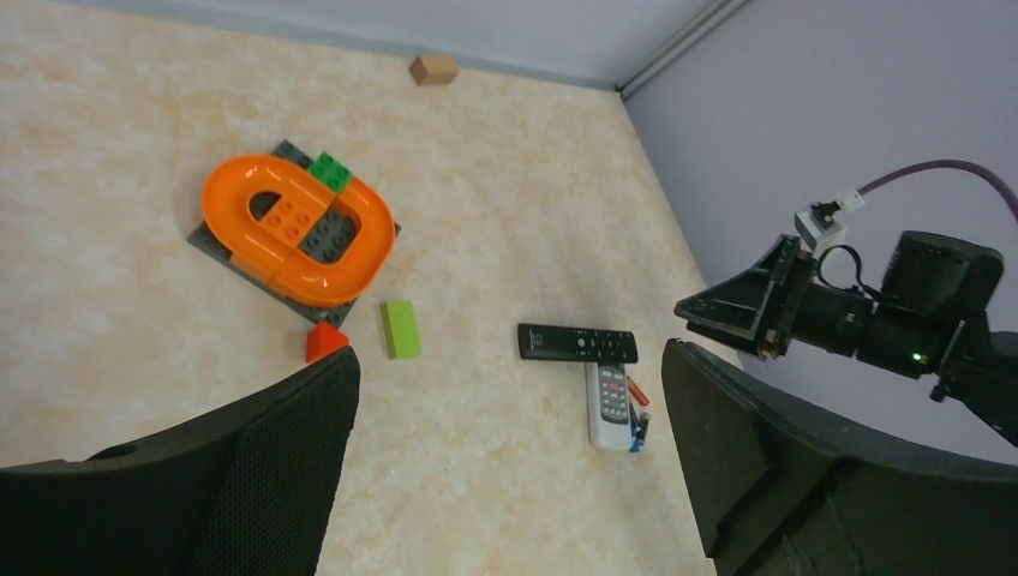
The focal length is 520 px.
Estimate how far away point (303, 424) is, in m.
0.105
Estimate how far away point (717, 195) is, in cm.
87.3
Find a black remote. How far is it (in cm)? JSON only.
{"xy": [549, 342], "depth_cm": 55.2}
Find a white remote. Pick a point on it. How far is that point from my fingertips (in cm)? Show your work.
Where the fingertips would meet: pixel (517, 355), depth ≈ 14.9 cm
White remote: pixel (605, 375), depth ≈ 59.2 cm
Ahead = object depth − fingertip depth = 59.2 − 14.9 = 44.3 cm
Right of the fingertips ≈ 10.0 cm
Down from the fingertips ≈ 8.0 cm
Total distance = √(ahead² + right² + down²) = √(44.3² + 10.0² + 8.0²) = 46.1 cm
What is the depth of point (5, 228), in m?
0.320
